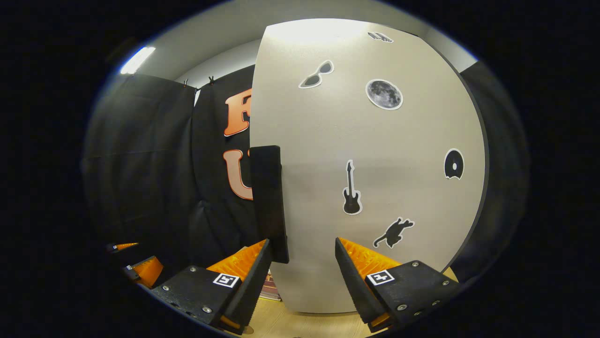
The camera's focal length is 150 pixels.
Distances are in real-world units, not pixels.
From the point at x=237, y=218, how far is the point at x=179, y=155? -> Approximately 61.9cm.
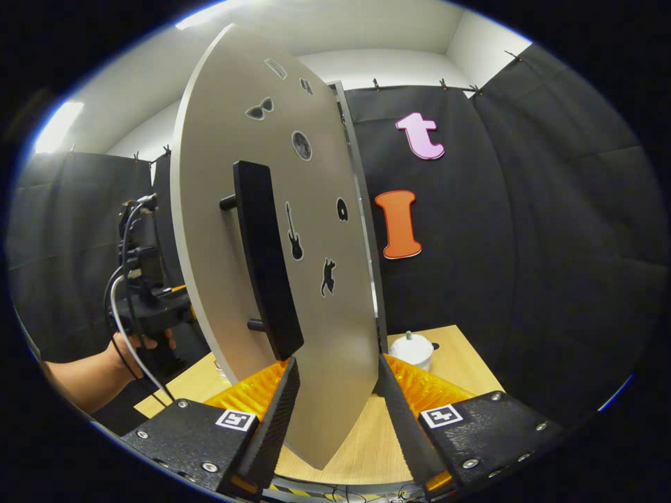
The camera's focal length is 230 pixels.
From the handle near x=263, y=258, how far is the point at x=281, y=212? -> Approximately 7.9cm.
